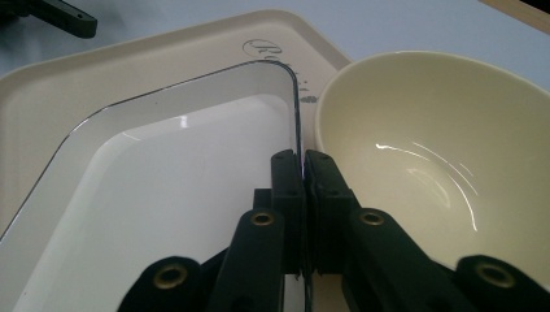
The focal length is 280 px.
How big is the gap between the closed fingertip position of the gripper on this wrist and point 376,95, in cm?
8.6

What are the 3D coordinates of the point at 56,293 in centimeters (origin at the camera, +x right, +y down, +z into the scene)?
(-11.0, 6.9, 14.2)

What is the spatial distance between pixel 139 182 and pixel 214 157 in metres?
0.05

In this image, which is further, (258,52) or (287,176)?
(258,52)

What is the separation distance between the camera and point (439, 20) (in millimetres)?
303

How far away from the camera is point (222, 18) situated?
10.60 inches

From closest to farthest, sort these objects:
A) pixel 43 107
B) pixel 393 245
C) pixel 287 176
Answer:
pixel 393 245 < pixel 287 176 < pixel 43 107

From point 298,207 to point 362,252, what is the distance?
0.02 metres

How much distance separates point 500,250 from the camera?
5.75 inches

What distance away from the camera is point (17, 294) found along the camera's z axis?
0.457ft

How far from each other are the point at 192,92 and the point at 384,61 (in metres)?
0.13

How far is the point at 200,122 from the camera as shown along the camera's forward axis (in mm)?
203

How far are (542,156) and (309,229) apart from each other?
13.1cm

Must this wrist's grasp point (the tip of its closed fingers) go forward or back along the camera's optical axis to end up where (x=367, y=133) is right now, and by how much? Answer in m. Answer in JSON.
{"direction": "forward", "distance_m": 0.069}

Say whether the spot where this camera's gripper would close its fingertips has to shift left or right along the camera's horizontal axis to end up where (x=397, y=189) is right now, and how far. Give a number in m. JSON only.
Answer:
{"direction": "right", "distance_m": 0.068}

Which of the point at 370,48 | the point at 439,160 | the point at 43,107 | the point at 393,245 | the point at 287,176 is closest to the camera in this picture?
the point at 393,245

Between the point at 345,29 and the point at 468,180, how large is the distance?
19.2cm

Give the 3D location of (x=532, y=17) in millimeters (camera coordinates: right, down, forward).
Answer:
(317, -171, 345)

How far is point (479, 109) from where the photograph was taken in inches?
6.11

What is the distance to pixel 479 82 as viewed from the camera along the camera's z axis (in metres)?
0.15

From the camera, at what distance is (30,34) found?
0.27 meters

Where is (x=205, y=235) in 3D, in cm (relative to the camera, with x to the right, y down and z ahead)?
(-3.8, 4.4, 15.7)

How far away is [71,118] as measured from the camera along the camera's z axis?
20.5 centimetres

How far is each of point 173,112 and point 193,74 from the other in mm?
47

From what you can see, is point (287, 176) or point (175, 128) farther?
point (175, 128)

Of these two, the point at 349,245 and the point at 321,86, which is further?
the point at 321,86

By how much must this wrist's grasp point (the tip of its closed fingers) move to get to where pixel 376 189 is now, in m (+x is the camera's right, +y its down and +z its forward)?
(0.055, 0.012, 0.063)
